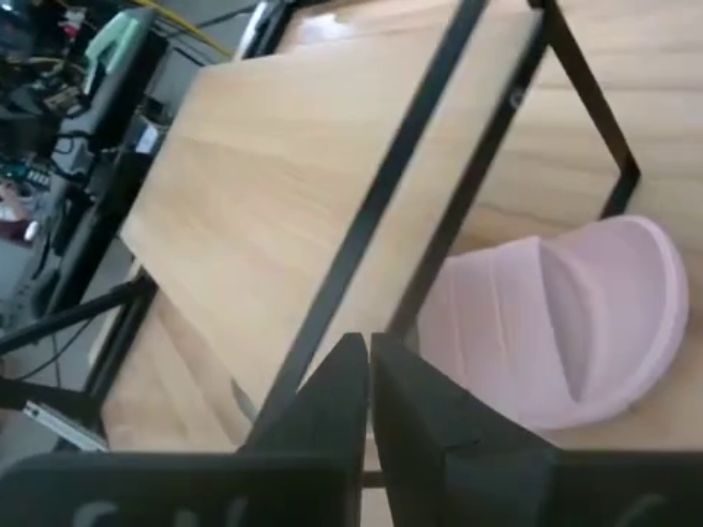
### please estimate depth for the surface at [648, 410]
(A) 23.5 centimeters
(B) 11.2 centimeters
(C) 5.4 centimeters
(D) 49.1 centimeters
A

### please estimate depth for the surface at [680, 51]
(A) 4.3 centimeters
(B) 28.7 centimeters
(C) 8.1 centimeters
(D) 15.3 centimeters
B

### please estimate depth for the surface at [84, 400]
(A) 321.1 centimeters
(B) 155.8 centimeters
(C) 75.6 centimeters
C

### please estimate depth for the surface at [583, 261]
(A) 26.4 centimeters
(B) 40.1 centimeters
A

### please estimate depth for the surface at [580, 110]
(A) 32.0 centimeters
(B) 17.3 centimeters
A

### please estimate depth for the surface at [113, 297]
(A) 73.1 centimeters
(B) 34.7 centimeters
A

